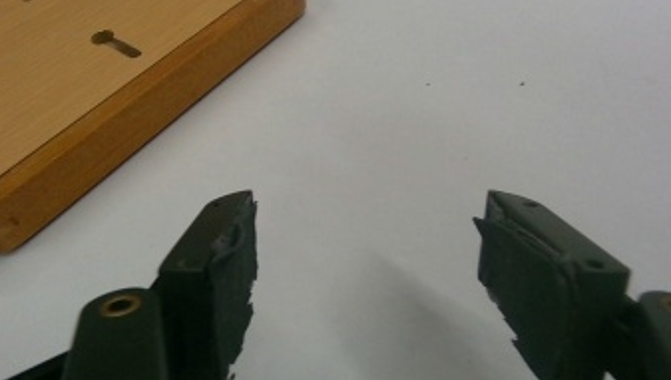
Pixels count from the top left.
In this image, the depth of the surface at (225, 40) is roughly 181 mm.
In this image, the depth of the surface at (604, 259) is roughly 69 mm.
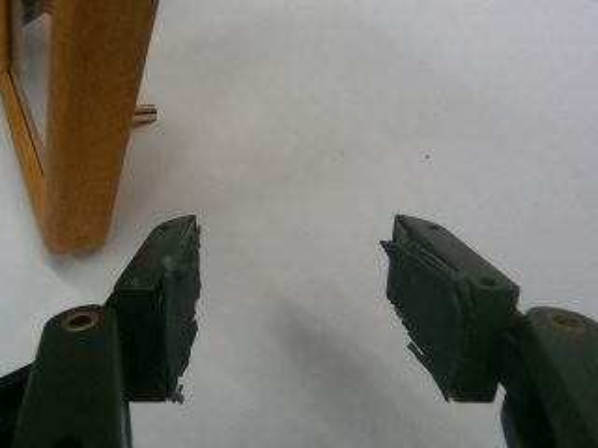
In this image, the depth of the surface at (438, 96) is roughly 216 mm.
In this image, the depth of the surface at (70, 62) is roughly 99 mm.
